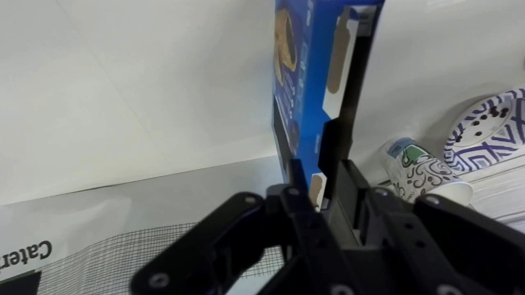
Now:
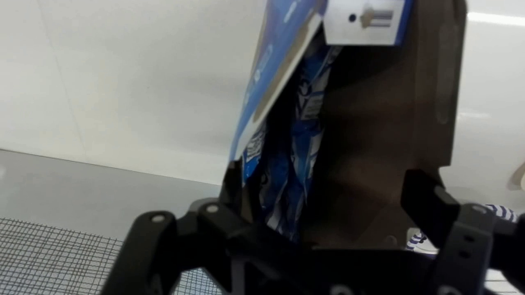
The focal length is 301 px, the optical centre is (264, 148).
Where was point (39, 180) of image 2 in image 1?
[154, 197]
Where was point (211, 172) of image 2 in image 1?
[267, 147]
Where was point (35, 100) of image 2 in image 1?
[126, 143]
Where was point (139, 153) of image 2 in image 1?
[209, 153]
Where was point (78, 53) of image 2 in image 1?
[145, 99]
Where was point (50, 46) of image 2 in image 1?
[124, 102]
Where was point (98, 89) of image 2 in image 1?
[166, 118]
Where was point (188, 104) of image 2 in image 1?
[233, 105]
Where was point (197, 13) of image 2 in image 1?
[219, 37]
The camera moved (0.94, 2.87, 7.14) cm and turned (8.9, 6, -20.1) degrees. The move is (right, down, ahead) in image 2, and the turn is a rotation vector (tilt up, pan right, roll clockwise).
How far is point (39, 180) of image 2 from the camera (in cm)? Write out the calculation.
Same point in image 1: (154, 197)
Lens distortion: small
With the camera's turn undone = (154, 197) rotated by (-8.9, -6, 20.1) degrees = (94, 199)
Shift in x = 94 - 39 = 55 px
Pixels from centre = 94 - 264 = -170 px
Depth = (focal length * move right - pixels from centre * move ahead) / shift = (301 * 0.94 - (-170) * 7.14) / 55 = (282.94 - (-1213.8)) / 55 = 1496.74 / 55 = 27.2 cm
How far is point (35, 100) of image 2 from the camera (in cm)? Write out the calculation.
Same point in image 1: (126, 143)
Lens distortion: small
With the camera's turn undone = (126, 143) rotated by (-8.9, -6, 20.1) degrees = (89, 135)
Shift in x = 89 - 35 = 54 px
Pixels from centre = 89 - 264 = -175 px
Depth = (focal length * move right - pixels from centre * move ahead) / shift = (301 * 0.94 - (-175) * 7.14) / 54 = (282.94 - (-1249.5)) / 54 = 1532.44 / 54 = 28.4 cm
